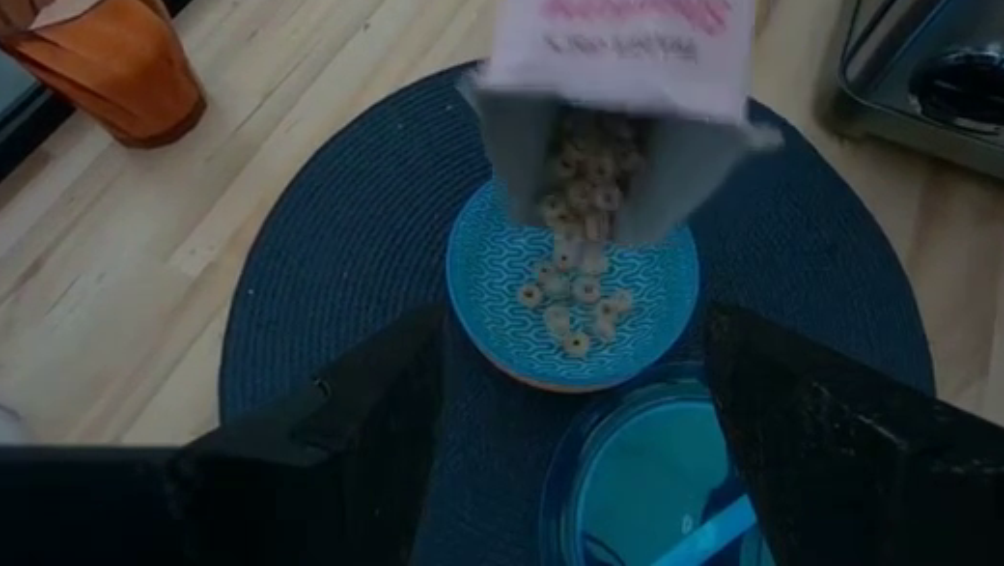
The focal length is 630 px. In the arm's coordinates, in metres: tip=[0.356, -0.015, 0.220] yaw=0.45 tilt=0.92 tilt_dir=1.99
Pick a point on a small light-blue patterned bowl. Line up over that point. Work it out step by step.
Small light-blue patterned bowl: at (570, 284)
Going straight down, the gripper lands at: (532, 518)
Gap right in the picture ≈ 0.015 m
Gap up in the picture ≈ 0.091 m
Picture right, in the arm's axes = (cos(yaw), sin(yaw)) = (cos(0.45), sin(0.45)) = (0.900, 0.435)
Picture up, in the arm's axes = (-sin(yaw), cos(yaw)) = (-0.435, 0.900)
Move = gap right × picture right + gap up × picture up = 0.015 × (0.900, 0.435) + 0.091 × (-0.435, 0.900) = (-0.026, 0.088) m
Goal = tip + move = (0.356, -0.015) + (-0.026, 0.088) = (0.330, 0.073) m
Distance to move = √((-0.026)² + 0.088²) = 0.092 m
Lined up already (within 0.02 m)? 0.092 ≥ 0.02, so no
